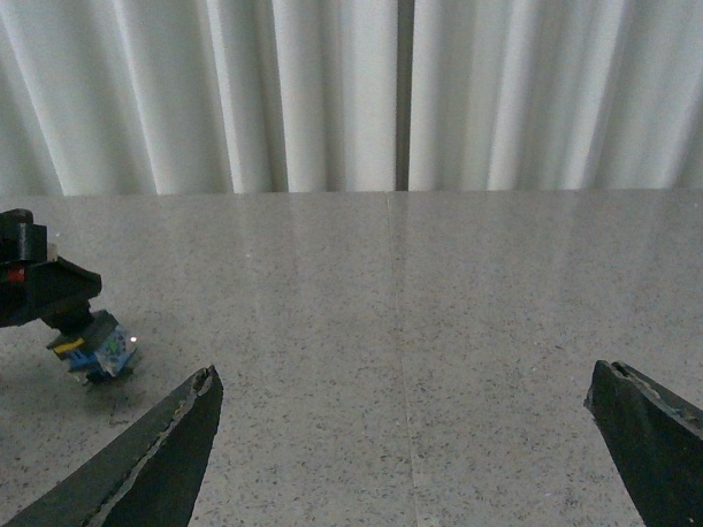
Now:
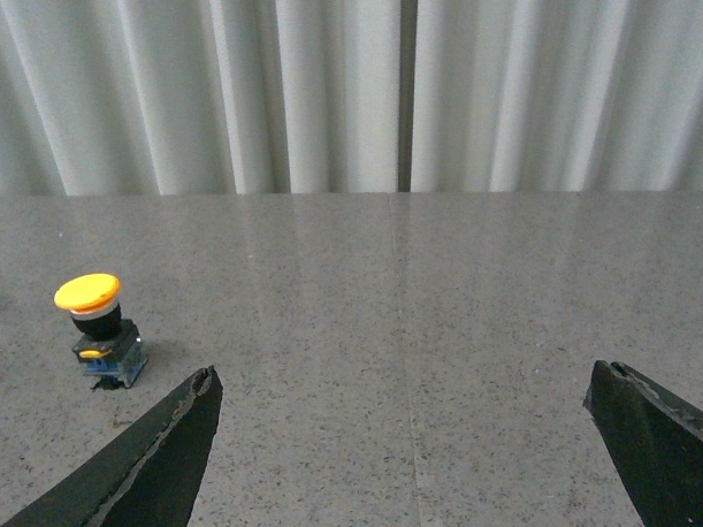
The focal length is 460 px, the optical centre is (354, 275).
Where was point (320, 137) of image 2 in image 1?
[318, 136]
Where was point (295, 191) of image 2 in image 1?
[292, 190]
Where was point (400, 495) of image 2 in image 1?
[397, 494]
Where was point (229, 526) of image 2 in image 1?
[225, 525]
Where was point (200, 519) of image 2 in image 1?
[196, 518]
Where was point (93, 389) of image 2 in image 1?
[89, 388]
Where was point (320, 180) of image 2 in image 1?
[318, 179]
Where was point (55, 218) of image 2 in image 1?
[53, 217]
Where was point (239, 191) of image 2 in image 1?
[237, 190]
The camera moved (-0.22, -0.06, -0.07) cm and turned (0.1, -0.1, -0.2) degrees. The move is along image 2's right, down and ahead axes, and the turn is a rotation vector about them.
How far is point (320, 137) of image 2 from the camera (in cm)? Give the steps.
Same point in image 1: (318, 136)
Lens distortion: small
Without the rotation = (318, 136) rotated by (-0.1, 0.1, 0.2) degrees = (319, 137)
Disparity in x = 319 - 320 = -1 px, too small to triangulate
Estimated depth: about 65.8 cm
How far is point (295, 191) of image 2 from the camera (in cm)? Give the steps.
Same point in image 1: (292, 190)
Lens distortion: small
Without the rotation = (292, 190) rotated by (-0.1, 0.1, 0.2) degrees = (293, 191)
Disparity in x = 293 - 295 = -2 px, too small to triangulate
Estimated depth: about 68.9 cm
